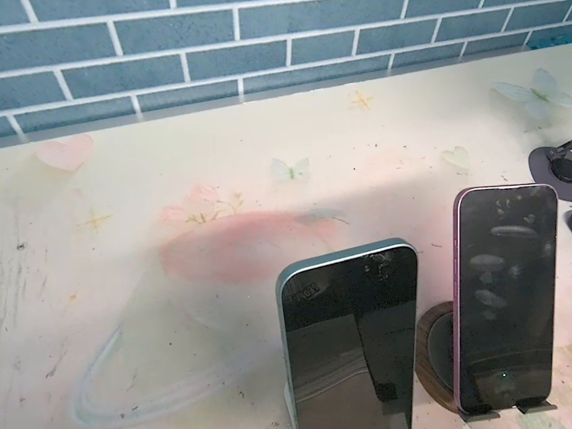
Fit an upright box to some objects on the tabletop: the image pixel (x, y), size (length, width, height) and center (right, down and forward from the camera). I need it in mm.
- black smartphone: [505, 244]; [105, 68, 138]; [144, 70, 278] mm

